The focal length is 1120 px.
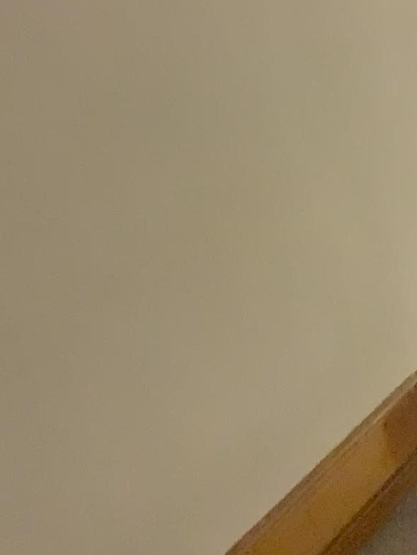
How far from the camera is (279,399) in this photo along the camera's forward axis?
2.29 m

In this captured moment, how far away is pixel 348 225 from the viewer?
245cm

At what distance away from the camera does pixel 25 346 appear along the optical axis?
173cm

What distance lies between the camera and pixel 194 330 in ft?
6.73

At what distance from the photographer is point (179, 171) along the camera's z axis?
78.0 inches

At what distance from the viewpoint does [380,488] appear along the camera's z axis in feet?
8.41

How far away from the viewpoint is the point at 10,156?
5.47 ft

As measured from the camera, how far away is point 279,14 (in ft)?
7.18

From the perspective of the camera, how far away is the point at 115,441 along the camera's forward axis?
1.90 meters
